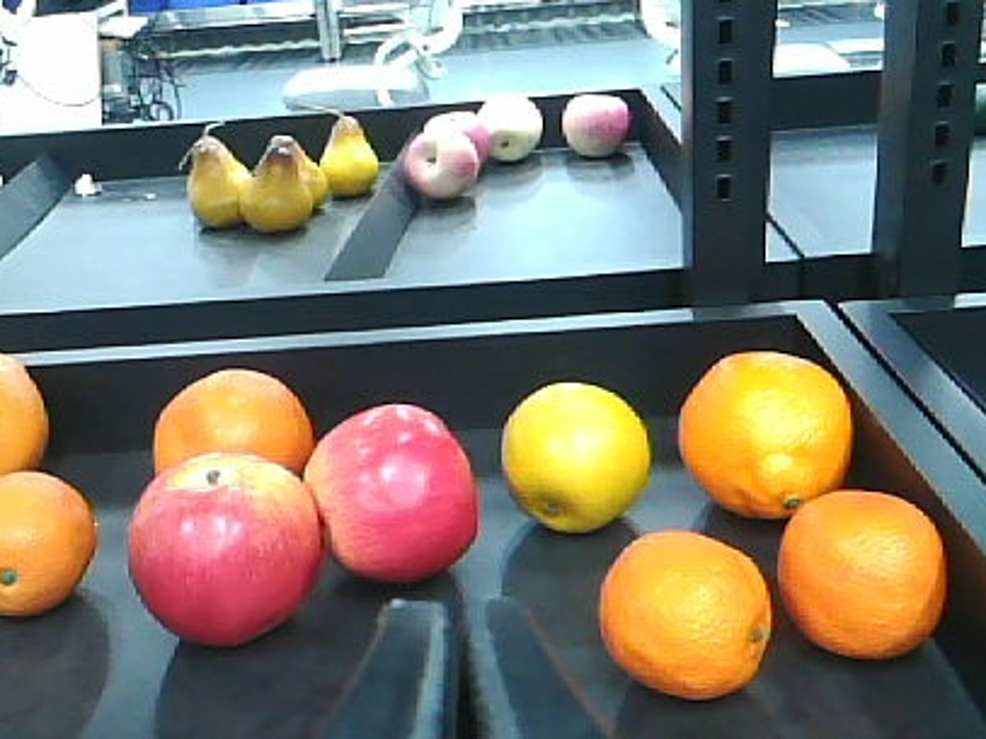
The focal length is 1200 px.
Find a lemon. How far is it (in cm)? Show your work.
Location: (577, 442)
Opposite edges: (502, 456), (650, 456)
Size in pixels = 650 − 502 = 148 px
Real size ≈ 8.2 cm
Depth = focal length × real size / size in pixels = 1200 × 8.2 / 148 = 66.5 cm
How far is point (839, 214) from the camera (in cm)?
118.7
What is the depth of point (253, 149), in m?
1.54
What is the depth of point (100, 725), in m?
0.56
